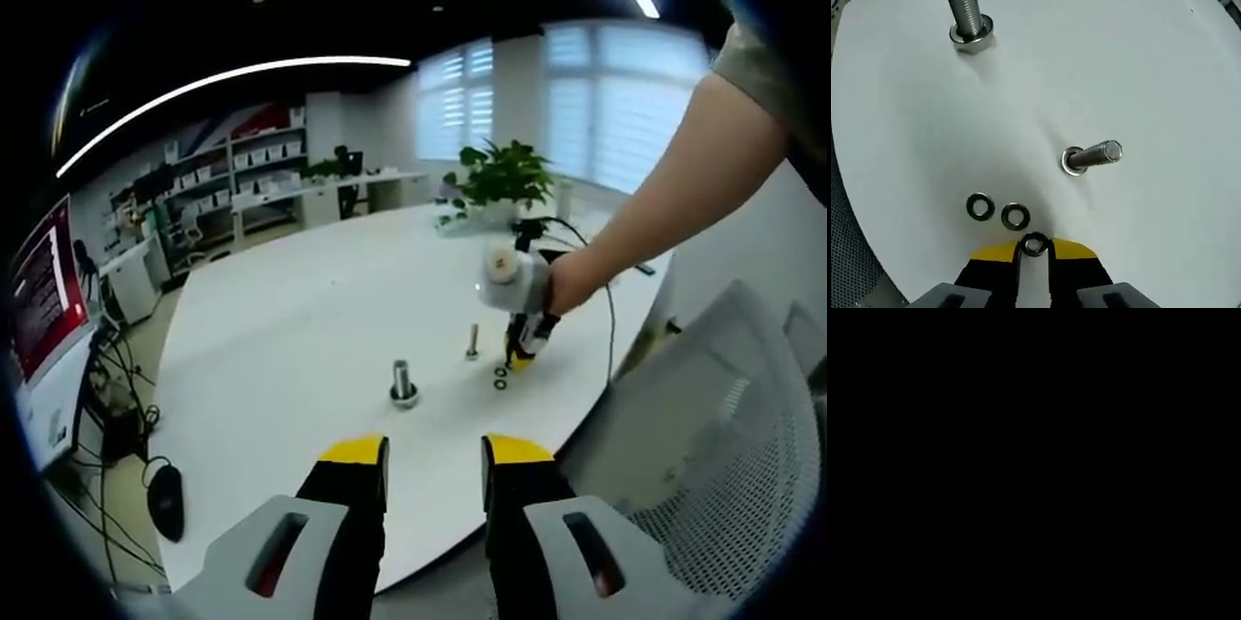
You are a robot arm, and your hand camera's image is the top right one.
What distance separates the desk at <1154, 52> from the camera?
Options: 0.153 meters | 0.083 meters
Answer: 0.153 meters
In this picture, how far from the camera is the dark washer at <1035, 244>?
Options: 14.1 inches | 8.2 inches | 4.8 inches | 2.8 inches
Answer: 4.8 inches
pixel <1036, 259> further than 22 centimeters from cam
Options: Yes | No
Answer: No
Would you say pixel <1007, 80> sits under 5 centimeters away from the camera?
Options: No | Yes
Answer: No
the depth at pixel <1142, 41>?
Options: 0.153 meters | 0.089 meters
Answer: 0.153 meters
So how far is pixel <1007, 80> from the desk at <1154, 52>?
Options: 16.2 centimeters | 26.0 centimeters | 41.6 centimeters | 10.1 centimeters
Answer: 16.2 centimeters
